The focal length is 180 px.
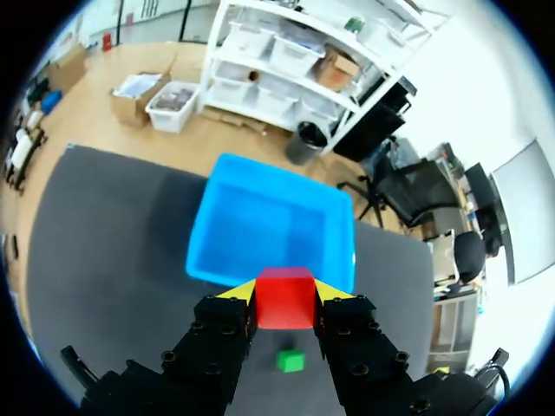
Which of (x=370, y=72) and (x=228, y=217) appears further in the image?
(x=370, y=72)

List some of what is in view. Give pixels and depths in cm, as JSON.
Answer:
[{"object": "blue box", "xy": [270, 227], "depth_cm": 30.2}, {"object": "green cube", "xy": [290, 360], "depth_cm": 20.3}, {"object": "red cube", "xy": [285, 298], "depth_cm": 9.8}]

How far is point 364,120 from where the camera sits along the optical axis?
4.098ft

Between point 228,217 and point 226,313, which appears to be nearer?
point 226,313

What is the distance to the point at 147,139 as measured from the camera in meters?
0.951

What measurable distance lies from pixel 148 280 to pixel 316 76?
1.303m

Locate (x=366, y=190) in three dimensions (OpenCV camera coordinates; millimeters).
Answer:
(767, -207, 1609)

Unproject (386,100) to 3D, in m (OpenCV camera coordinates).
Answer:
(0.832, -0.924, 1.132)

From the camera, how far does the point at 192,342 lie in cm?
5.4

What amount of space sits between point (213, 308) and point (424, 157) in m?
2.575

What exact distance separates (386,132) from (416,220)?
2.546 feet

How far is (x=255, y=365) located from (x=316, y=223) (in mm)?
275

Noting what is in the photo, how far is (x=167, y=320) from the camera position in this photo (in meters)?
0.184

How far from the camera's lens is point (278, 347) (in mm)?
231

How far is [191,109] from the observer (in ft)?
3.551

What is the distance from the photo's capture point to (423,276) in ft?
1.487

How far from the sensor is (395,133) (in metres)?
1.635

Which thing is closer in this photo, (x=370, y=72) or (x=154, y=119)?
(x=154, y=119)
